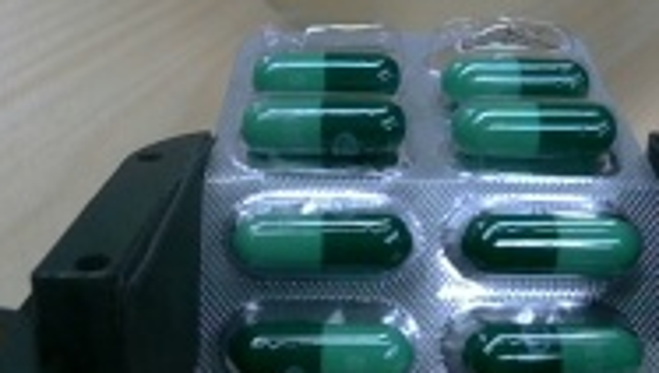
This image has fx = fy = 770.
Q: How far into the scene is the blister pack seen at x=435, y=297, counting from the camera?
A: 85 mm
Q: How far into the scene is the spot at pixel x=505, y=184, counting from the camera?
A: 87 mm
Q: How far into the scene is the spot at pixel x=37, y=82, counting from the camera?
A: 227 mm
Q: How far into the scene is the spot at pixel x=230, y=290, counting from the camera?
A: 87 mm
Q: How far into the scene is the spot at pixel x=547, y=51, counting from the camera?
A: 104 mm
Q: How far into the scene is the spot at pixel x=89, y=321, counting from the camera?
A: 69 mm
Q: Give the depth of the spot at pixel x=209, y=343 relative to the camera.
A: 86 mm
